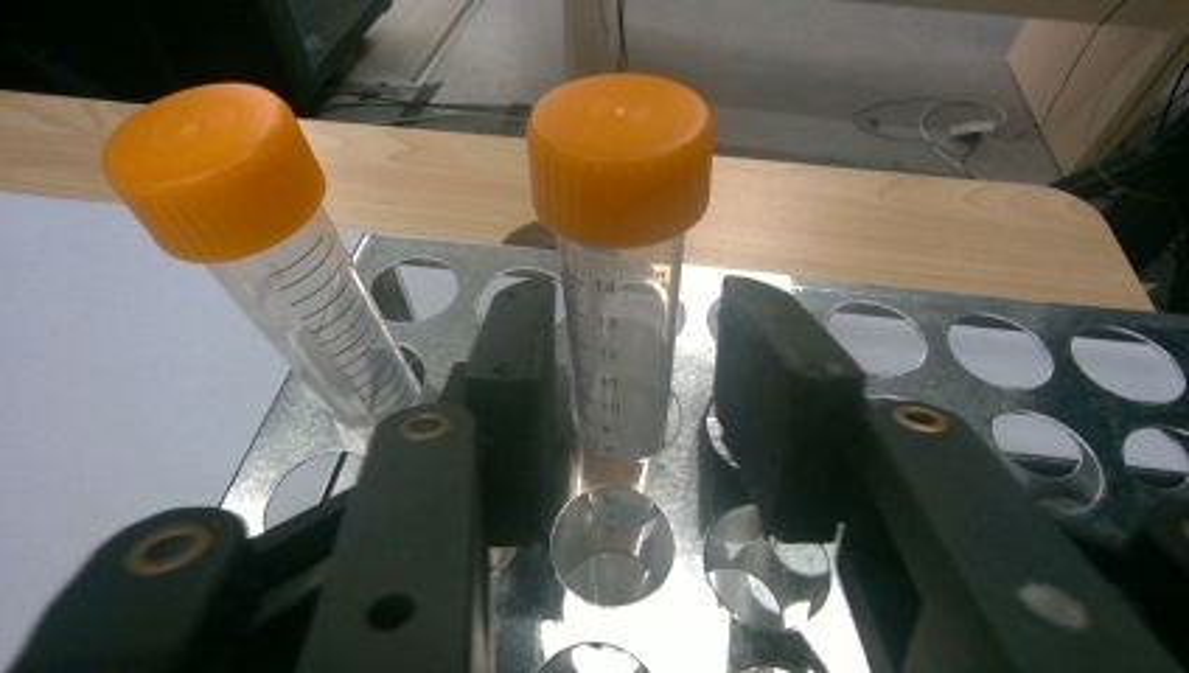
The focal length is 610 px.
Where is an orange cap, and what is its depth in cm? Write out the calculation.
Position in the image: (211, 172)
Edges: (135, 213), (298, 132)
Apparent span = √((298 - 135)² + (213 - 132)²) = 182 px
Actual span ≈ 1.9 cm
Distance from the camera = focal length · actual span / apparent span = 610 · 1.9 / 182 = 6.4 cm
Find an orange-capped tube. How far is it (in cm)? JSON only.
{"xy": [621, 127], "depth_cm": 6.5}
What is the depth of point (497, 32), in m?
1.793
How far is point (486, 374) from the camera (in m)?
0.074
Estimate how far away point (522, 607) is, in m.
0.080
